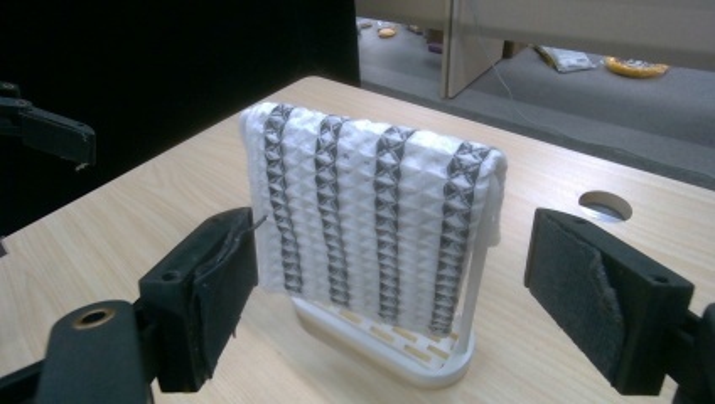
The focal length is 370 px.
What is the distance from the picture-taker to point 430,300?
222mm

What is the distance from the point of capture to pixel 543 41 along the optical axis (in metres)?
1.406

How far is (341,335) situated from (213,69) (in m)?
1.160

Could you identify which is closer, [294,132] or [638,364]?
[638,364]

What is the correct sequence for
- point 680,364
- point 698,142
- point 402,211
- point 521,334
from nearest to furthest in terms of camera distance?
point 680,364, point 402,211, point 521,334, point 698,142

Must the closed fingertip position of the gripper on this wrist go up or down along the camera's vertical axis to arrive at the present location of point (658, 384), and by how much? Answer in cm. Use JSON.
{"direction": "down", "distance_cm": 2.8}

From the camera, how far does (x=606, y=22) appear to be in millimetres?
1246

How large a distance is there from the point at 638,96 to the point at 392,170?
198.0 centimetres

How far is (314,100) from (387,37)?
207.4 cm

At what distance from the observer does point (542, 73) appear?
6.161 feet

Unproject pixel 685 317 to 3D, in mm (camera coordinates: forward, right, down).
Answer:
(65, 59, 21)

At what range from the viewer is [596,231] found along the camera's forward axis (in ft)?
0.271

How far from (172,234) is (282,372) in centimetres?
22.6

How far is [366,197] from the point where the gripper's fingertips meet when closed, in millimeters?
80

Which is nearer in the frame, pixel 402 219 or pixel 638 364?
pixel 638 364

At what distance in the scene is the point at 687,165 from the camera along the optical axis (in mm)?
1290

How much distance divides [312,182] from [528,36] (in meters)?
1.550

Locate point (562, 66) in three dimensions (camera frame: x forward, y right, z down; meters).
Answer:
(1.851, 1.045, -0.689)

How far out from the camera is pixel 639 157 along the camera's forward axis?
1.345 metres

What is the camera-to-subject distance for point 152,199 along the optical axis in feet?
1.564

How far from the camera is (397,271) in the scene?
8.69 inches

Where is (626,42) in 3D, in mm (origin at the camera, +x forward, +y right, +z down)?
(1244, 922, -544)

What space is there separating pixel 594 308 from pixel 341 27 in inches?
60.36

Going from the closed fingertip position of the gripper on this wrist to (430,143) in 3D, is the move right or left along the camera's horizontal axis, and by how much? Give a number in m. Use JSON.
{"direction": "right", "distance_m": 0.024}

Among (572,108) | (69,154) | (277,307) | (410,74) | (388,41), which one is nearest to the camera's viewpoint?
(69,154)

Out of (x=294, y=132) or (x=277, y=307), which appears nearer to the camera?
(x=294, y=132)

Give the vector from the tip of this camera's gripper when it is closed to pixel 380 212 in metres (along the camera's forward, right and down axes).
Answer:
(0.079, 0.003, -0.001)
